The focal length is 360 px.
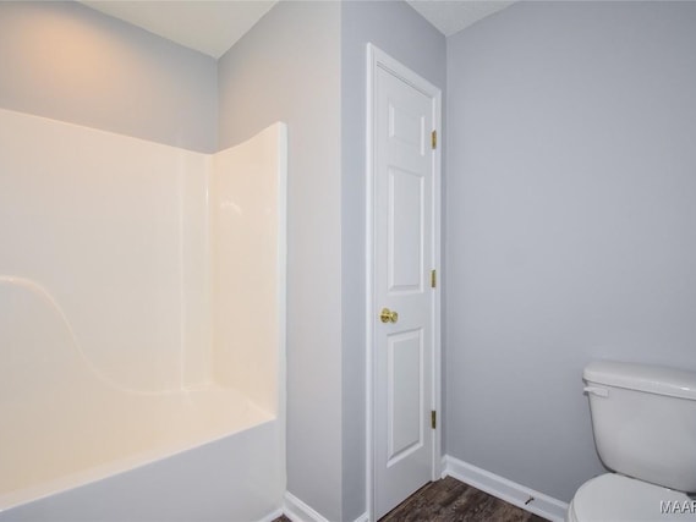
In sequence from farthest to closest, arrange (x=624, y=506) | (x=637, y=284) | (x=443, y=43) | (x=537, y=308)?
(x=443, y=43), (x=537, y=308), (x=637, y=284), (x=624, y=506)

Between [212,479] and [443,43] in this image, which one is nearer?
[212,479]

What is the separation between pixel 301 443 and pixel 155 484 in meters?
0.59

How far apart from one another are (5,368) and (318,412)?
1.37 metres

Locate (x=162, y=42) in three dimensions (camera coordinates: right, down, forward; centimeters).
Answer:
(-109, -128, 211)

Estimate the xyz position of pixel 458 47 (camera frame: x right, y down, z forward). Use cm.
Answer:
(61, -119, 201)

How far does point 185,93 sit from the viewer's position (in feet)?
7.24

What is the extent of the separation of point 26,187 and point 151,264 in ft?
2.05

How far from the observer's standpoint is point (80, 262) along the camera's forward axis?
178cm

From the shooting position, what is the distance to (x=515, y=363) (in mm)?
1784

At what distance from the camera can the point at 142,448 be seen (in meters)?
1.76

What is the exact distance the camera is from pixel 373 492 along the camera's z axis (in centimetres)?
158

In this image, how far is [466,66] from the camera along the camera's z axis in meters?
1.97

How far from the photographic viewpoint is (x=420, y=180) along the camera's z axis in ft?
6.07

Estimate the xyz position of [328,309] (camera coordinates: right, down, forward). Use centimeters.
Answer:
(-8, 21, 153)

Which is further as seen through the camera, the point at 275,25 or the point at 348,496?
the point at 275,25

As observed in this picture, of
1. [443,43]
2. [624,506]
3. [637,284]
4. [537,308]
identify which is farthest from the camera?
[443,43]

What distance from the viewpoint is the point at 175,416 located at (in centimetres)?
192

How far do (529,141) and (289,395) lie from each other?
1.68 meters

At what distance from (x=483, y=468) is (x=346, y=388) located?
3.23ft

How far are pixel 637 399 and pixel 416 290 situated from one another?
0.94 metres

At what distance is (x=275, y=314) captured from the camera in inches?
67.4

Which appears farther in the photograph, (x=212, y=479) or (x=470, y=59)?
(x=470, y=59)
